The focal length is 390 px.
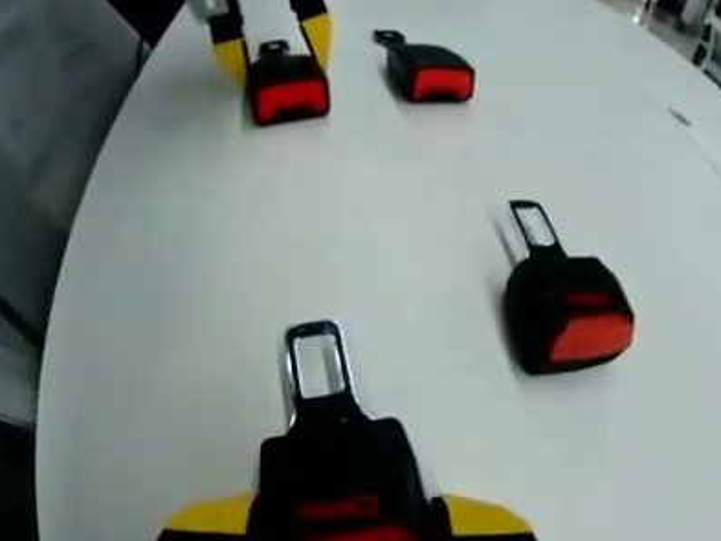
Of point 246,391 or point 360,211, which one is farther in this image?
point 360,211

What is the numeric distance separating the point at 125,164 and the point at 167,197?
6.0 centimetres

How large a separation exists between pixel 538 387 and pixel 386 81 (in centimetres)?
24.1

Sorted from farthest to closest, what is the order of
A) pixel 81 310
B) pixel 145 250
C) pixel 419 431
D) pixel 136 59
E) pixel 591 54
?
pixel 591 54, pixel 136 59, pixel 145 250, pixel 81 310, pixel 419 431

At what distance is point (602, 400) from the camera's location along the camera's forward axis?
0.139m

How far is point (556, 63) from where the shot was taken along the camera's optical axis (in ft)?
1.150

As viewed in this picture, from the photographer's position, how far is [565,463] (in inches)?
4.88

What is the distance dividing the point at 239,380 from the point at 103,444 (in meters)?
0.066

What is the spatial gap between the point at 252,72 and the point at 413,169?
0.130 metres

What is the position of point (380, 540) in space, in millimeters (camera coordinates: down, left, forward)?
(75, -7, 90)

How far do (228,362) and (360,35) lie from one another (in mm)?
343

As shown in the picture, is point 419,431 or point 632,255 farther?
point 632,255

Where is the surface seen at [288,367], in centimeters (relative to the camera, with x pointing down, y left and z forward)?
(3.7, 2.7, 14.2)

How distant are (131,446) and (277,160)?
6.57 inches

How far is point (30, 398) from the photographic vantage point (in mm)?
129

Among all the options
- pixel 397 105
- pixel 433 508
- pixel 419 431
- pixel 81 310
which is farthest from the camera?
pixel 397 105

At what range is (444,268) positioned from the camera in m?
0.174

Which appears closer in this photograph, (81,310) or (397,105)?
(81,310)

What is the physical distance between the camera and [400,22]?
0.374 metres

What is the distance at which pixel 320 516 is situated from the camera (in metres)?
0.092

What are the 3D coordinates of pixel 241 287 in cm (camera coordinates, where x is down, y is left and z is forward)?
(0.6, 5.2, 16.4)

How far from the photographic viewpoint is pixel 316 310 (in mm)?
159

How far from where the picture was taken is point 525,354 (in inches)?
5.62
